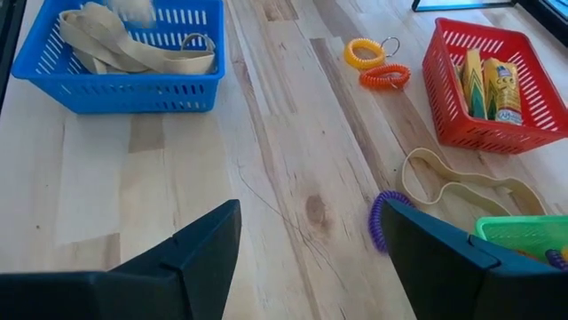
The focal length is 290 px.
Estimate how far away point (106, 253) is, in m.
0.208
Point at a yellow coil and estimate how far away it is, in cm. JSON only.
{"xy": [363, 53], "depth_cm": 36.6}
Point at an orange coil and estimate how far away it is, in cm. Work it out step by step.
Pixel: (383, 76)
Opposite edges: (359, 77), (409, 77)
Apparent size = 409 - 359 = 50 px
Real size: about 6.0 cm
Depth = focal length * real size / apparent size = 290 * 6.0 / 50 = 34.8 cm
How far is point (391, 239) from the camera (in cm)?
9.6
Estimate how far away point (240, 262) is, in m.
0.219
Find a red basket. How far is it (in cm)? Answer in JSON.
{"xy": [484, 84], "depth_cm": 30.9}
